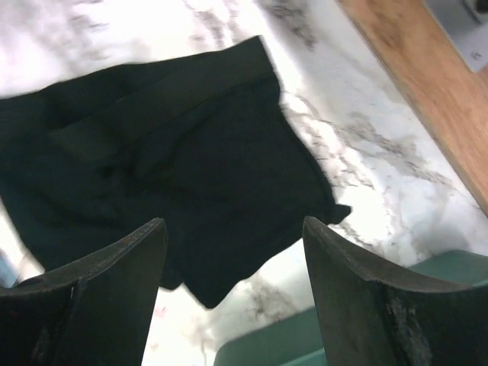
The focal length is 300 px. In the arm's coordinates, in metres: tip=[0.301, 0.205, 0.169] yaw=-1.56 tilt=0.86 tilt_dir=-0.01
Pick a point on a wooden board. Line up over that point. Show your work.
Wooden board: at (447, 95)
Going straight down, the gripper lands at: (236, 202)
Error right in the picture ≈ 0.208 m
Error up in the picture ≈ 0.104 m
Picture right, in the arm's axes = (cos(yaw), sin(yaw)) = (cos(-1.56), sin(-1.56)) = (0.011, -1.000)
Picture up, in the arm's axes = (-sin(yaw), cos(yaw)) = (1.000, 0.011)
Move = error right × picture right + error up × picture up = 0.208 × (0.011, -1.000) + 0.104 × (1.000, 0.011) = (0.106, -0.207) m
New position = tip + move = (0.301, 0.205) + (0.106, -0.207) = (0.407, -0.002) m
Length of the move = √(0.106² + (-0.207)²) = 0.233 m
Lined up before the move (within 0.02 m)? 0.233 ≥ 0.02, so no
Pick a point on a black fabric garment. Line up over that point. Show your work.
Black fabric garment: at (185, 141)
Going straight down, the gripper lands at: (236, 202)
Error right in the picture ≈ -0.049 m
Error up in the picture ≈ 0.061 m
Picture right, in the arm's axes = (cos(yaw), sin(yaw)) = (cos(-1.56), sin(-1.56)) = (0.011, -1.000)
Picture up, in the arm's axes = (-sin(yaw), cos(yaw)) = (1.000, 0.011)
Move = error right × picture right + error up × picture up = -0.049 × (0.011, -1.000) + 0.061 × (1.000, 0.011) = (0.060, 0.050) m
New position = tip + move = (0.301, 0.205) + (0.060, 0.050) = (0.361, 0.255) m
Length of the move = √(0.060² + 0.050²) = 0.078 m
Lined up before the move (within 0.02 m)? 0.078 ≥ 0.02, so no
